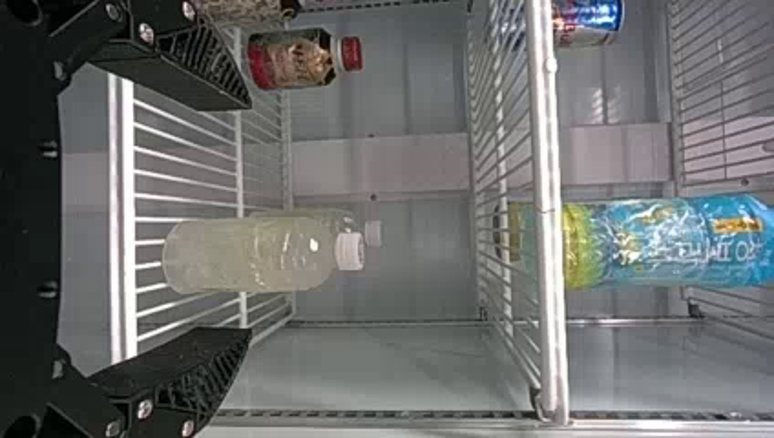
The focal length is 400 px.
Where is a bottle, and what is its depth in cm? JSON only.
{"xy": [272, 252], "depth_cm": 30.1}
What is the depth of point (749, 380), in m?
0.330
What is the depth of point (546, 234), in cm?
23.9
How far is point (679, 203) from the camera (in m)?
0.282
